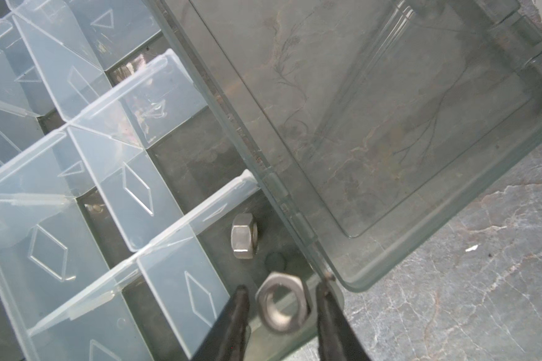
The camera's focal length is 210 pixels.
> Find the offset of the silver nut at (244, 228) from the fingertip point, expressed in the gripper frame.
The silver nut at (244, 228) is 1.9 cm left, 0.6 cm up and 3.7 cm forward.
